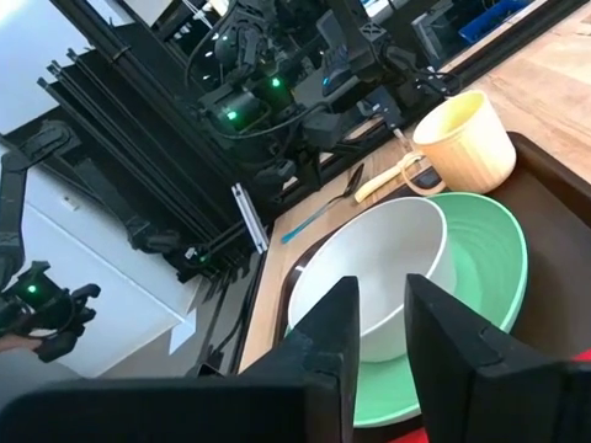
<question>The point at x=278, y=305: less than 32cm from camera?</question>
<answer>No.</answer>
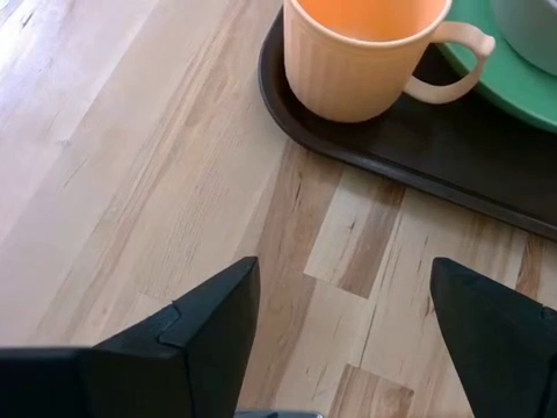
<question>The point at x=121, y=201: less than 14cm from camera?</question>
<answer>No.</answer>
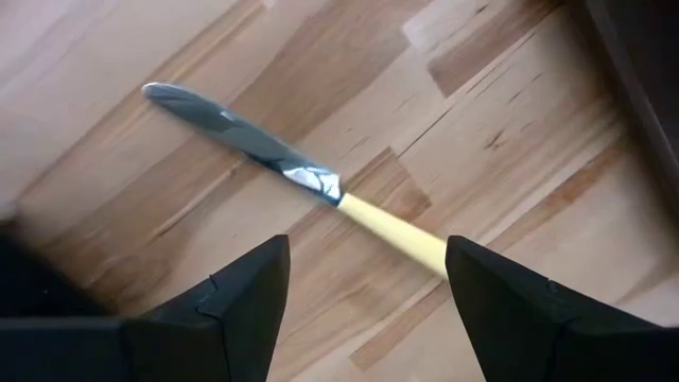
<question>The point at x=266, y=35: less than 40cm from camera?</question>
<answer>Yes.</answer>
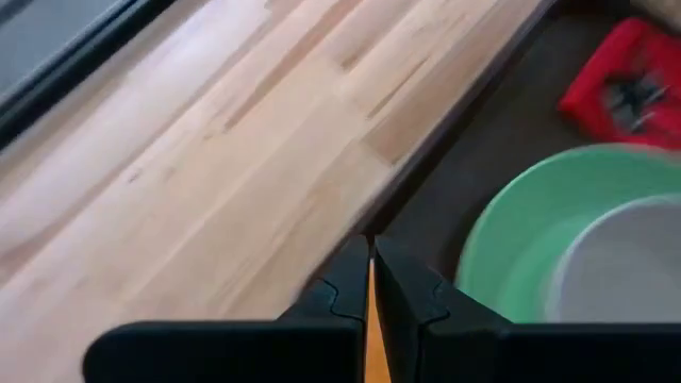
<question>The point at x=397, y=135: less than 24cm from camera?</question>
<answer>No.</answer>
